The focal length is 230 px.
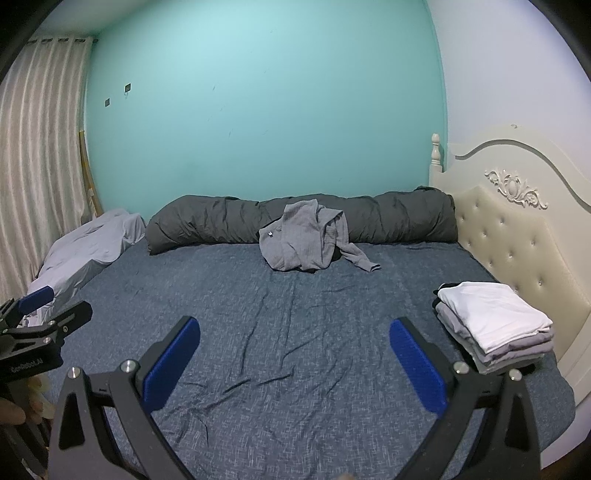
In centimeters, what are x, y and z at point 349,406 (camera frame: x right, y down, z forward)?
(12.0, 34.1, 40.7)

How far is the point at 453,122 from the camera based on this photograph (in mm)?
914

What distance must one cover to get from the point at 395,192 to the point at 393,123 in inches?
17.19

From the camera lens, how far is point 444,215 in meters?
0.93

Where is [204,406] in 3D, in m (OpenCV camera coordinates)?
(-0.211, 0.358, 0.404)

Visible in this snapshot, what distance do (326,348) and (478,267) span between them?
766 mm

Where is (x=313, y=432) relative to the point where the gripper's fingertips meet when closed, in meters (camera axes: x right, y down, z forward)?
(0.034, 0.331, 0.226)

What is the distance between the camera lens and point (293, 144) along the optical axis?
4.048 feet

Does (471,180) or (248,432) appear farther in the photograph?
(471,180)

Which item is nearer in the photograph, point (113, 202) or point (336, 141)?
point (336, 141)

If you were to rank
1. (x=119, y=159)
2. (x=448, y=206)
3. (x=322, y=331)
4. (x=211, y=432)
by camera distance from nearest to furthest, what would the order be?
(x=211, y=432), (x=322, y=331), (x=448, y=206), (x=119, y=159)

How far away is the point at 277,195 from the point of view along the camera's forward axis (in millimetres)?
1374

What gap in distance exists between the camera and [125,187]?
1394 millimetres

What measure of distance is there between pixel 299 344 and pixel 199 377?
288 mm

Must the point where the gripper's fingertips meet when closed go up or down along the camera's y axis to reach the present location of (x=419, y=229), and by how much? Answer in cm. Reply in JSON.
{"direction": "up", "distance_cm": 15.1}

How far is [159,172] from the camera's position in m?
1.34

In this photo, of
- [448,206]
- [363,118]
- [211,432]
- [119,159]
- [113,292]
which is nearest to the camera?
[211,432]

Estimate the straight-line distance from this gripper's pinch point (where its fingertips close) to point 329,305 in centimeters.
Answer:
62.3

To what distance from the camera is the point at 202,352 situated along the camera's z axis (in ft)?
1.83

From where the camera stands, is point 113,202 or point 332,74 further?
point 113,202

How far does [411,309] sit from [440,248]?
0.49m

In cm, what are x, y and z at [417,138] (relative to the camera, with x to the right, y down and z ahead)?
(74.6, -70.3, 111.3)

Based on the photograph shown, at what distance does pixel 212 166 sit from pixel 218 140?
0.570 ft

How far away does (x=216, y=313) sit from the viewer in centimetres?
70.3

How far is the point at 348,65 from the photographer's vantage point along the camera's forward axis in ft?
3.14

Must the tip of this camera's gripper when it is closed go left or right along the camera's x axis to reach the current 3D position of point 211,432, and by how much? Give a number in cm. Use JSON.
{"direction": "left", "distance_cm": 18.0}

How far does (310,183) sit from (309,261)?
1.996 feet
